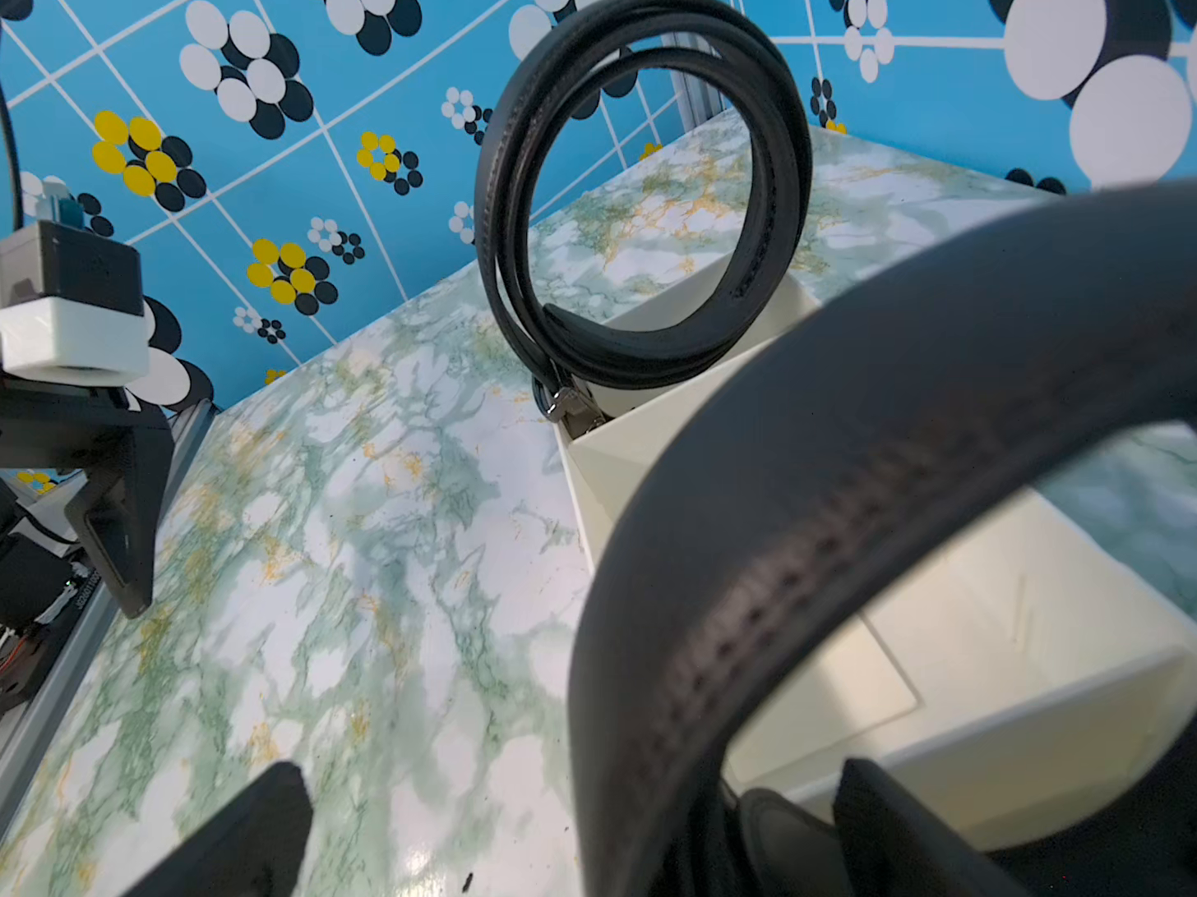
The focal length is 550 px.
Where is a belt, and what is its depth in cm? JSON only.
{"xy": [566, 347], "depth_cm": 22.0}
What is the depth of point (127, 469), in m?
0.263
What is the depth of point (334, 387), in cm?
54.0
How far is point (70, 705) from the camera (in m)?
0.391
